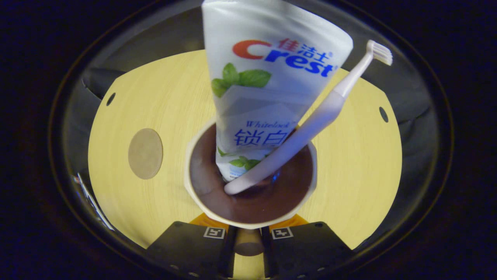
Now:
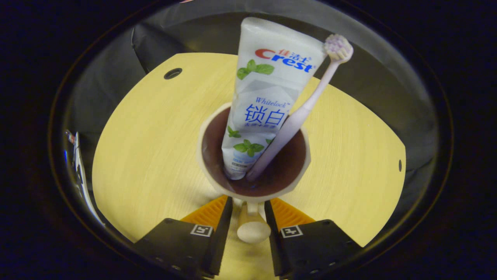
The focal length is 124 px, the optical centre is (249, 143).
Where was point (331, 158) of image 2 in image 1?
[325, 128]
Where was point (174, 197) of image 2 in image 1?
[180, 210]
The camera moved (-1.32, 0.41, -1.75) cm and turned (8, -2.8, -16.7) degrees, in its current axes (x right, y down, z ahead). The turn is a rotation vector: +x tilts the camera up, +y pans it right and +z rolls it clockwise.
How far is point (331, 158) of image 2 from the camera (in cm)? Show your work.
Same point in image 1: (325, 128)
Lens distortion: too large to triangulate
Depth ≈ 19.2 cm
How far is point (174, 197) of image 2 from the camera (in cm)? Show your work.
Same point in image 1: (180, 210)
Lens distortion: too large to triangulate
Depth ≈ 15.1 cm
